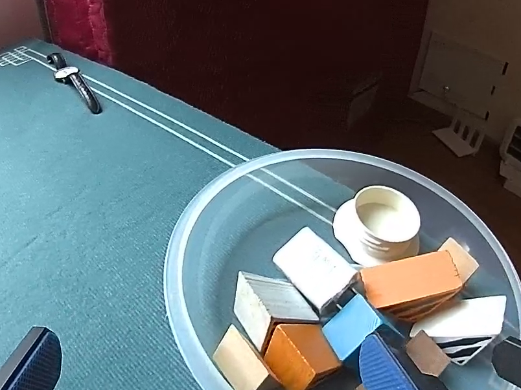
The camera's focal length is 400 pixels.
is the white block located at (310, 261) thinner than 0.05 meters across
Yes
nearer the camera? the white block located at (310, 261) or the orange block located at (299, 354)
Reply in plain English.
Of the white block located at (310, 261) and the orange block located at (299, 354), the camera is closer to the orange block.
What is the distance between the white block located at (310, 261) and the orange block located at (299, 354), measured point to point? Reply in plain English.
In the real scene, the white block located at (310, 261) and the orange block located at (299, 354) are separated by 0.066 meters, point to point.
